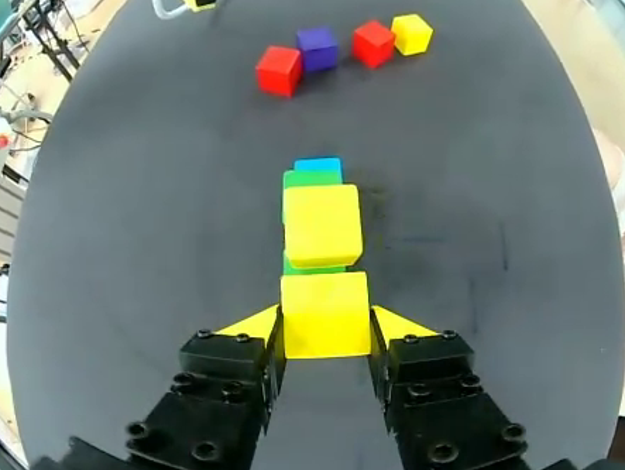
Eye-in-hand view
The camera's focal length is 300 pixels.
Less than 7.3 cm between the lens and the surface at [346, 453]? no
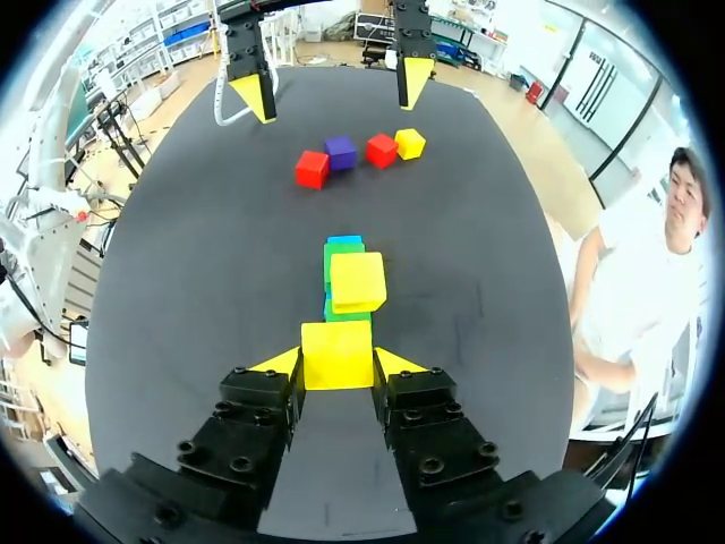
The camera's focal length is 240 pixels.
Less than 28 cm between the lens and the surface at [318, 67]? no
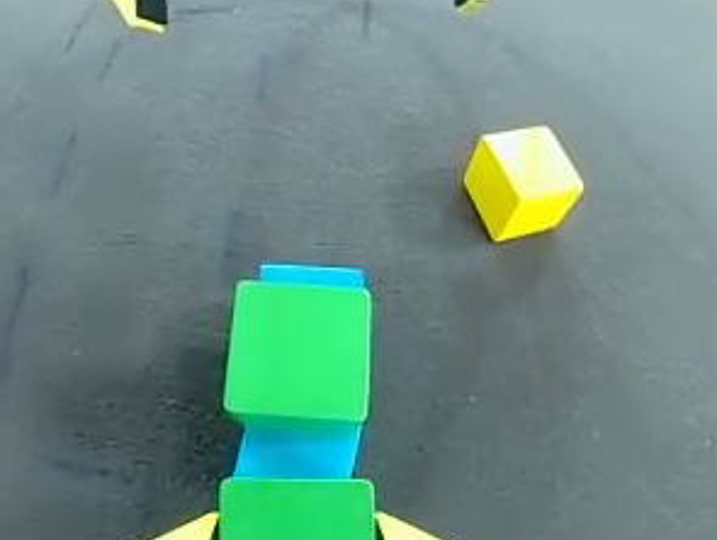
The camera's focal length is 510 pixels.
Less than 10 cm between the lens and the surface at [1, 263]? no
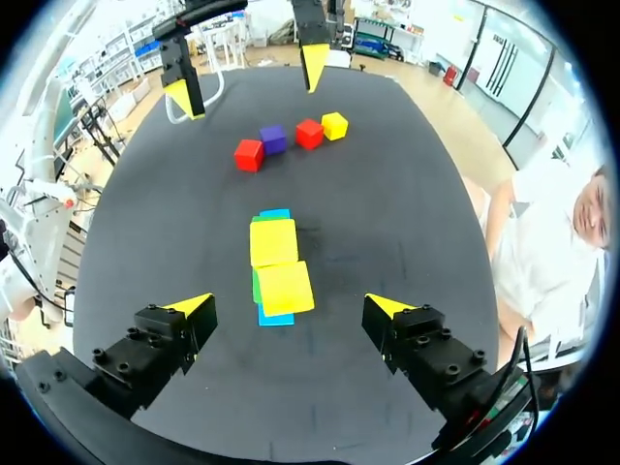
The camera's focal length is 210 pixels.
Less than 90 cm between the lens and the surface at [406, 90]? no
